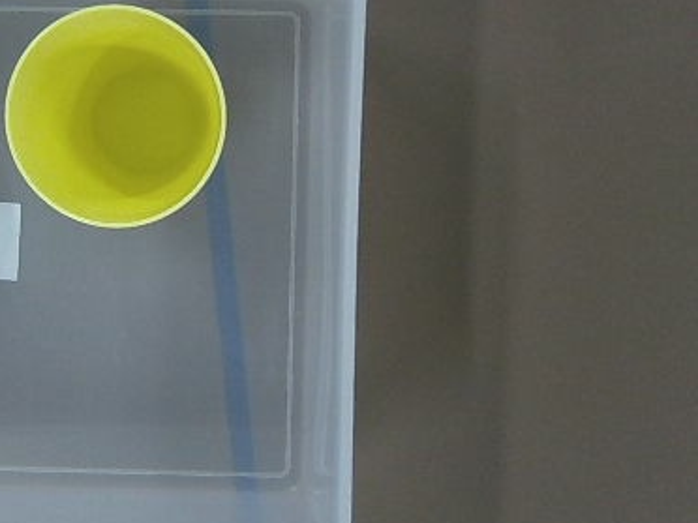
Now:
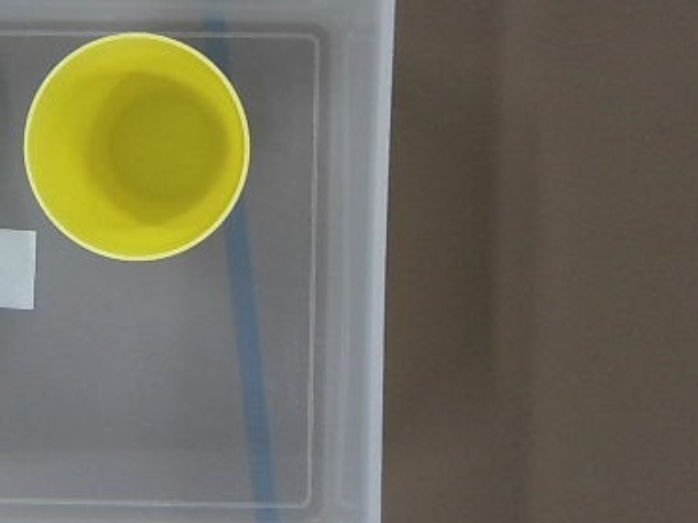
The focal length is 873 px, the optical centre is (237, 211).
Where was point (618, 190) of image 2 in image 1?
[592, 167]
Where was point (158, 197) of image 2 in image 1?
[140, 171]
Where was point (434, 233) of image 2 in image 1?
[411, 208]
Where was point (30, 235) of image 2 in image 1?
[15, 207]
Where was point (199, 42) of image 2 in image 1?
[181, 17]
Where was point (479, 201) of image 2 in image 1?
[455, 177]
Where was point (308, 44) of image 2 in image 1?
[289, 22]
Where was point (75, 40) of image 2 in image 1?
[58, 13]
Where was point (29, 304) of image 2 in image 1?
[13, 275]
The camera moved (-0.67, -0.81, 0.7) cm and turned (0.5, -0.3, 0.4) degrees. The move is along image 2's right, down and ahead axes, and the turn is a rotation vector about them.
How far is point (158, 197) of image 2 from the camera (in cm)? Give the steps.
In image 1: (140, 171)
Lens distortion: small
With the camera's turn undone = (140, 171) rotated by (-0.5, 0.3, -0.4) degrees = (144, 179)
Disparity in y = 179 − 197 = -18 px
Pixels from centre = 179 − 211 = -32 px
Depth = (focal length × move down − pixels from centre × move ahead) / disparity = (873 × (-0.81) − (-32) × 0.7) / (-18) = (-707.13 − (-22.4)) / (-18) = -684.73 / (-18) = 38.0 cm
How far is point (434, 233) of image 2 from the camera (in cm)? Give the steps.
In image 1: (411, 208)
Lens distortion: small
With the camera's turn undone = (411, 208) rotated by (-0.5, 0.3, -0.4) degrees = (416, 214)
Disparity in y = 214 − 233 = -19 px
Pixels from centre = 214 − 211 = 3 px
Depth = (focal length × move down − pixels from centre × move ahead) / disparity = (873 × (-0.81) − 3 × 0.7) / (-19) = (-707.13 − 2.1) / (-19) = -709.23 / (-19) = 37.3 cm
